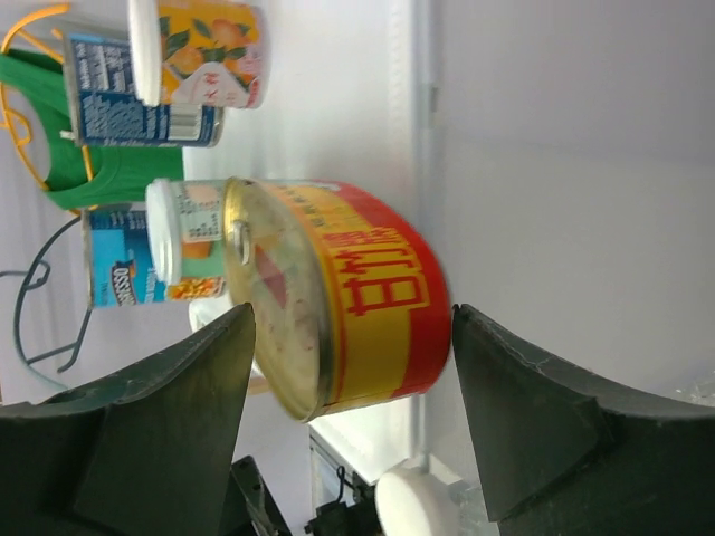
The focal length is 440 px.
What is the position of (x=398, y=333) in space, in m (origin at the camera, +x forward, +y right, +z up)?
(0.125, 0.012, -0.018)

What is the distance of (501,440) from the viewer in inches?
3.94

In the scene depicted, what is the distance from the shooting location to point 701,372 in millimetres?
295

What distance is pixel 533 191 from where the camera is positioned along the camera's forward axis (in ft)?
0.585

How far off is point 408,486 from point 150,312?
792mm

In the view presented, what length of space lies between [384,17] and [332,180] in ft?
0.239

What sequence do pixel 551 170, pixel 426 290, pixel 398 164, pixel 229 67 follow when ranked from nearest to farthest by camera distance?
pixel 426 290 → pixel 398 164 → pixel 551 170 → pixel 229 67

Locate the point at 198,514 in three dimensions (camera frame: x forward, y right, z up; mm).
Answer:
(96, -35, -55)

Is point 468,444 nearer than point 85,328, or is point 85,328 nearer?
point 468,444

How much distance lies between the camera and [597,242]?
208mm

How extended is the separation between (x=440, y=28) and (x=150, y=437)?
0.472 feet

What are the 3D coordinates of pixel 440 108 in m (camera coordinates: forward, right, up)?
(0.148, 0.028, 0.055)

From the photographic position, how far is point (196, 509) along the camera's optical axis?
3.72 inches

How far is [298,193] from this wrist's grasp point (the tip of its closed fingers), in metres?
0.049

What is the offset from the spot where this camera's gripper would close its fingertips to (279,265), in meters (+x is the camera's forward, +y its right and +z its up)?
(0.003, -0.025, 0.018)

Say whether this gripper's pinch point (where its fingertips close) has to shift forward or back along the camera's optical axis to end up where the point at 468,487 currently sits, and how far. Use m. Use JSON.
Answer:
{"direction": "forward", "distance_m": 0.029}

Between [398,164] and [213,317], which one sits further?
[213,317]

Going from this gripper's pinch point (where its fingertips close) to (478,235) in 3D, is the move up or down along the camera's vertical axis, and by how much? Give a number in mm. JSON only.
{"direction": "up", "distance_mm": 30}

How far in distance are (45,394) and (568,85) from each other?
2.889 feet

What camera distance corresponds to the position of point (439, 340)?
131mm

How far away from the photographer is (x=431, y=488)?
0.158m

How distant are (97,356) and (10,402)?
138mm

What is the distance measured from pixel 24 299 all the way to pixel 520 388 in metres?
0.855

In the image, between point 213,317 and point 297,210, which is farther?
point 213,317

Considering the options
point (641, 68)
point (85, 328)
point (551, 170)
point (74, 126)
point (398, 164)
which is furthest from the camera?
point (85, 328)

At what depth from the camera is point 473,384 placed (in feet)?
0.403

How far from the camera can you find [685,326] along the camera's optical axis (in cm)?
27.4
